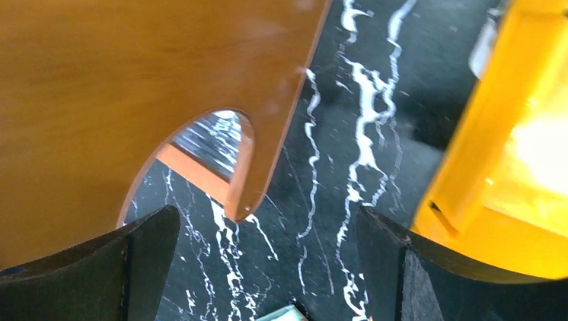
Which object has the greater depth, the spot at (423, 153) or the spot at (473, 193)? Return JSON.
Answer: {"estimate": "spot at (423, 153)"}
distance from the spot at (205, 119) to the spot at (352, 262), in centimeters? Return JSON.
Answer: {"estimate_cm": 16.1}
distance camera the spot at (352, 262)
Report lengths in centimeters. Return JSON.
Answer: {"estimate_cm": 24.7}
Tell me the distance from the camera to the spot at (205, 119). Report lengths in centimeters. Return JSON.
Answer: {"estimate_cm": 26.9}
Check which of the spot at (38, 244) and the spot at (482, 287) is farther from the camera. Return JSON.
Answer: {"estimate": "spot at (38, 244)"}
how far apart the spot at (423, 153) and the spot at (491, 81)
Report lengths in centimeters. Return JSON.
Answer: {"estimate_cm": 6.5}
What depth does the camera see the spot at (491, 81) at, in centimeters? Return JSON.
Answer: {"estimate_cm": 12.9}
